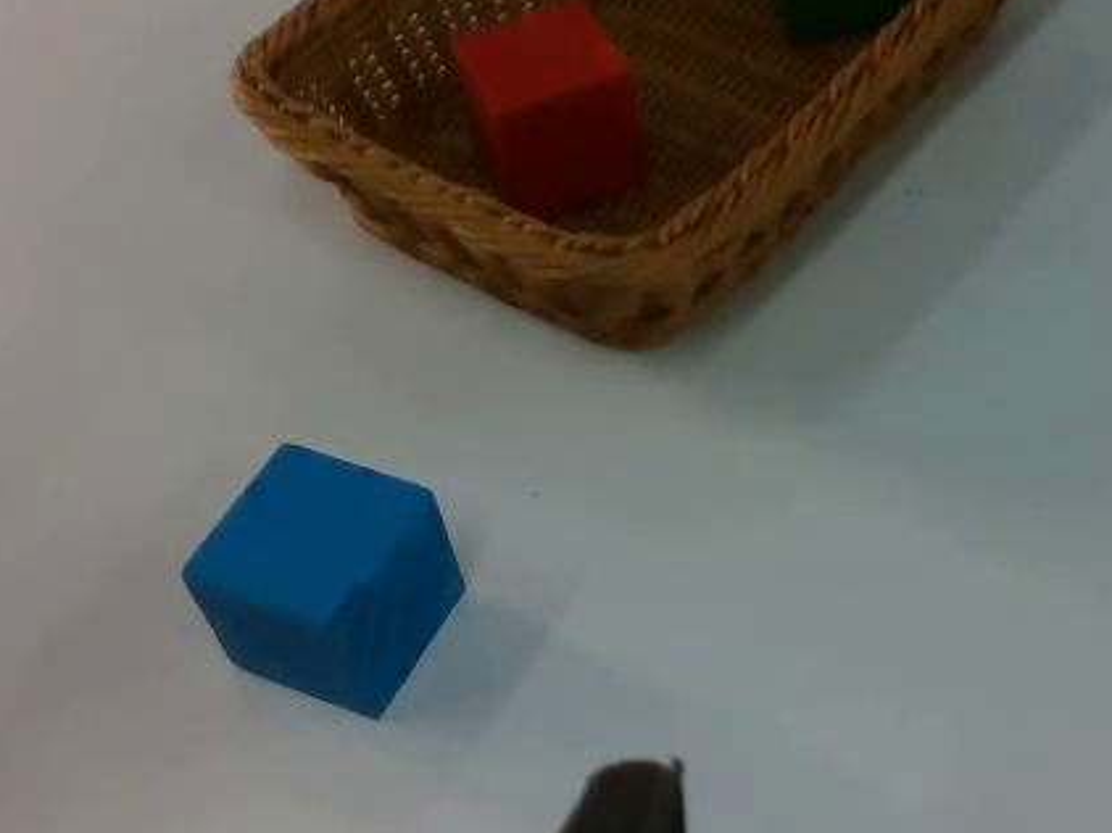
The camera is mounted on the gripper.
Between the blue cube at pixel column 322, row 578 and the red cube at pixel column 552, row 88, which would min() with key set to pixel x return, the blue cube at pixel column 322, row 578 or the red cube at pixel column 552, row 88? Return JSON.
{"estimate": "the blue cube"}
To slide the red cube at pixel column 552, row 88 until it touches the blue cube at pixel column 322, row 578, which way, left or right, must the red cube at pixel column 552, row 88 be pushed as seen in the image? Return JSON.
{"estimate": "left"}
